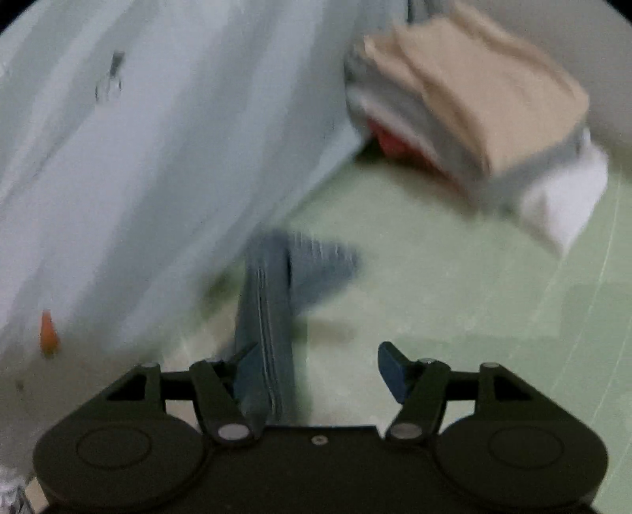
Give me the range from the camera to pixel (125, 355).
32 cm

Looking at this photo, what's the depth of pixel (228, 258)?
37 cm

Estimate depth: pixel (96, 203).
22 cm

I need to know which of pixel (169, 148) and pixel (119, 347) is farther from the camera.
pixel (119, 347)

